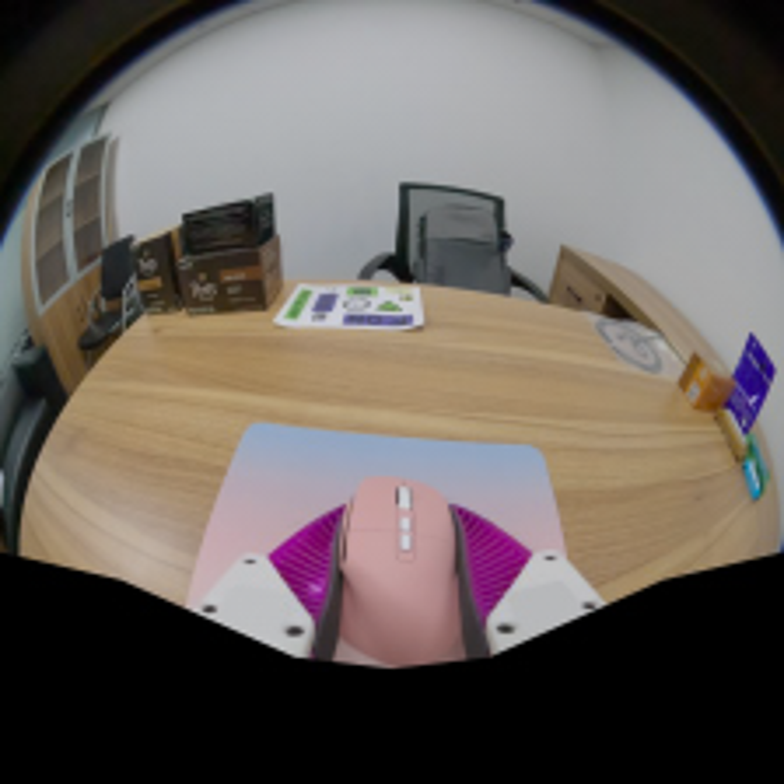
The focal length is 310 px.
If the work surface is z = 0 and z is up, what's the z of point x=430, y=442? 0.0 cm
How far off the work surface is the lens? 20.1 cm
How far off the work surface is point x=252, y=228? 12.8 cm
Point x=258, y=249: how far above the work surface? 9.6 cm
